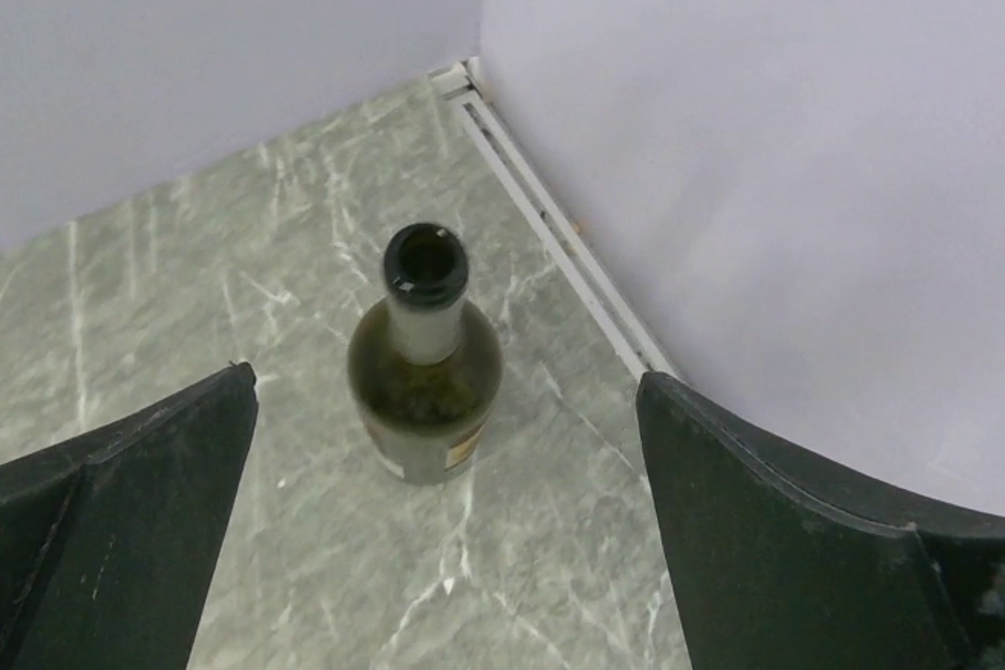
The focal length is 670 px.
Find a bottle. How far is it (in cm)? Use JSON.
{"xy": [422, 347], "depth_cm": 25.3}
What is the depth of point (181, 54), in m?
0.454
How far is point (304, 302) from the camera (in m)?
0.515
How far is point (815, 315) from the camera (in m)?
0.382
